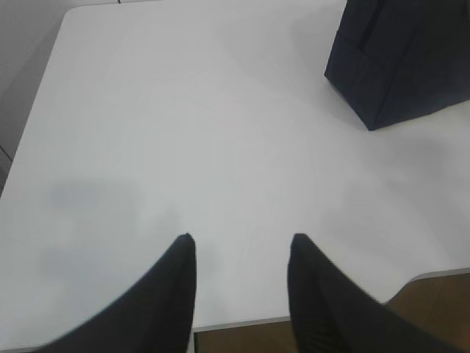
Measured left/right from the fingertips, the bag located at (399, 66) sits 13.8 centimeters right.
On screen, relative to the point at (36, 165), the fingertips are lower.
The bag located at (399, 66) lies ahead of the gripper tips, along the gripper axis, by 22.9 centimeters.
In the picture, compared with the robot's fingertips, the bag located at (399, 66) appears higher.
